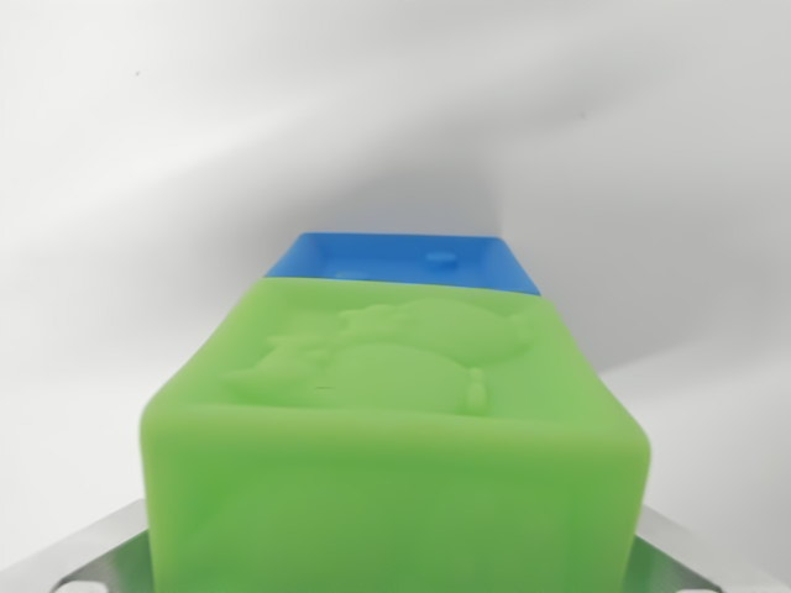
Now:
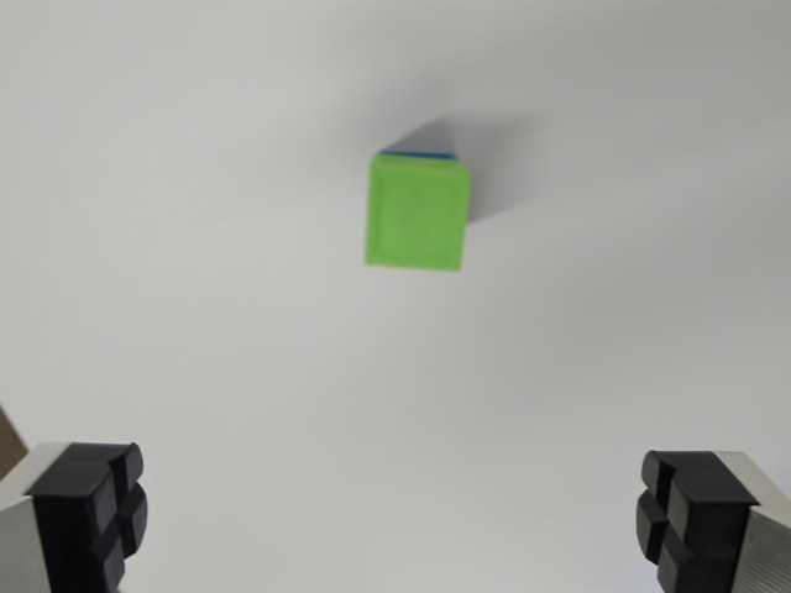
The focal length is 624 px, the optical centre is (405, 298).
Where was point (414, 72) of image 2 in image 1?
[388, 23]
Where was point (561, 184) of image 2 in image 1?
[766, 312]
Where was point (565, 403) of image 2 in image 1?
out of view
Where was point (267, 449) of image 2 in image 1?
out of view
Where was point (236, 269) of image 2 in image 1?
out of view
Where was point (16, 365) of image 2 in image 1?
out of view
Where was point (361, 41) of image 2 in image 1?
out of view
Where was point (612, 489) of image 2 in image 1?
out of view
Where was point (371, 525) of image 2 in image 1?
out of view
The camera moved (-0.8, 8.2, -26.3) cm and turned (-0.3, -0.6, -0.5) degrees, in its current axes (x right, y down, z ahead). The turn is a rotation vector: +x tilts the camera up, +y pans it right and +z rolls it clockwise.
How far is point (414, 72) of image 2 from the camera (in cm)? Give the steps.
Same point in image 1: (388, 23)
Lens distortion: small
With the camera's turn undone = (388, 23) rotated by (0.3, 0.6, 0.5) degrees = (397, 19)
Shift in y = 19 − 72 = -53 px
Pixels from centre = 19 − 298 = -279 px
Depth = (focal length × move down − pixels from centre × move ahead) ÷ shift = (624 × 8.2 − (-279) × (-26.3)) ÷ (-53) = (5116.8 − 7337.7) ÷ (-53) = -2220.9 ÷ (-53) = 41.9 cm
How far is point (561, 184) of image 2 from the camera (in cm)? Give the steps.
Same point in image 1: (766, 312)
Lens distortion: small
With the camera's turn undone = (766, 312) rotated by (0.3, 0.6, 0.5) degrees = (775, 312)
Shift in x = 775 − 561 = 214 px
Pixels from centre = 775 − 405 = 370 px
Depth = (focal length × move right − pixels from centre × move ahead) ÷ shift = (624 × (-0.8) − 370 × (-26.3)) ÷ 214 = (-499.2 − (-9731)) ÷ 214 = 9231.8 ÷ 214 = 43.1 cm
